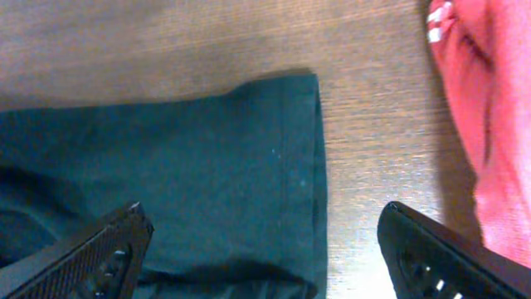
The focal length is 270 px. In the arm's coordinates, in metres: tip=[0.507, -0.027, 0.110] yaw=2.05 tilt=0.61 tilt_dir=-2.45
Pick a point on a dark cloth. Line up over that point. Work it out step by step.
Dark cloth: at (214, 158)
Going straight down, the gripper lands at: (285, 218)
Error right in the picture ≈ -0.057 m
Error up in the picture ≈ 0.047 m
Picture right, in the arm's axes = (cos(yaw), sin(yaw)) = (cos(2.05), sin(2.05)) = (-0.461, 0.887)
Picture up, in the arm's axes = (-sin(yaw), cos(yaw)) = (-0.887, -0.461)
Move = error right × picture right + error up × picture up = -0.057 × (-0.461, 0.887) + 0.047 × (-0.887, -0.461) = (-0.015, -0.072) m
Target = tip + move = (0.507, -0.027) + (-0.015, -0.072) = (0.492, -0.099) m
Distance to move = √((-0.015)² + (-0.072)²) = 0.074 m
Lined up to begin with (within 0.02 m)? 0.074 ≥ 0.02, so no
